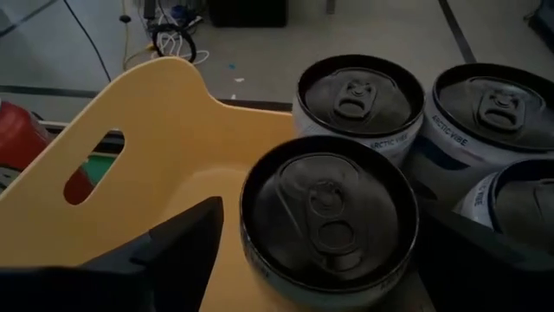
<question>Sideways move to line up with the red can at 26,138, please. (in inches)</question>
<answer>7.3in to the left</answer>
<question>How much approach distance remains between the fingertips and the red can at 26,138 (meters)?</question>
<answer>0.089m</answer>
